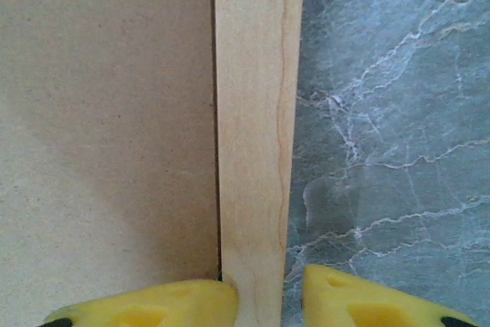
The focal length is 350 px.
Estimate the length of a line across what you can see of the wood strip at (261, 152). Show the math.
Physical span ≈ 1.5 cm
Edge pixels: (218, 152), (291, 152)
Span in pixels = 291 − 218 = 73 px
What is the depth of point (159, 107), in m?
0.072
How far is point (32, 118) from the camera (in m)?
0.073
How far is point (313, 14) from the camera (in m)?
0.074
